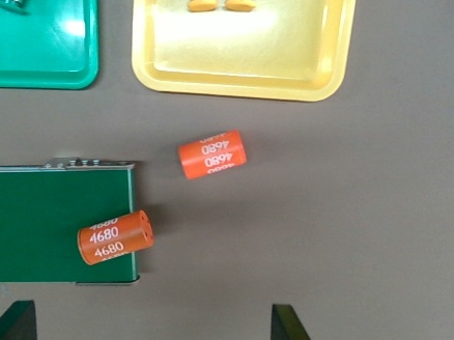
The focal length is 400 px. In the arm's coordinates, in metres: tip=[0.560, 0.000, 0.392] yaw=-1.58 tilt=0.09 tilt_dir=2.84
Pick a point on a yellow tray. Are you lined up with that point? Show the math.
Yellow tray: at (281, 51)
Spot straight below the gripper: (179, 158)
Offset right in the picture ~ 0.133 m
Offset up in the picture ~ 0.136 m
Picture right, in the arm's axes = (cos(yaw), sin(yaw)) = (cos(-1.58), sin(-1.58)) = (-0.009, -1.000)
Picture up, in the arm's axes = (-sin(yaw), cos(yaw)) = (1.000, -0.009)
Move = offset right * picture right + offset up * picture up = 0.133 * (-0.009, -1.000) + 0.136 * (1.000, -0.009) = (0.135, -0.134) m
Target = tip + move = (0.560, 0.000) + (0.135, -0.134) = (0.695, -0.134) m
Length of the move = sqrt(0.135**2 + (-0.134)**2) = 0.190 m
Lined up (within 0.02 m)? 0.190 >= 0.02, so no
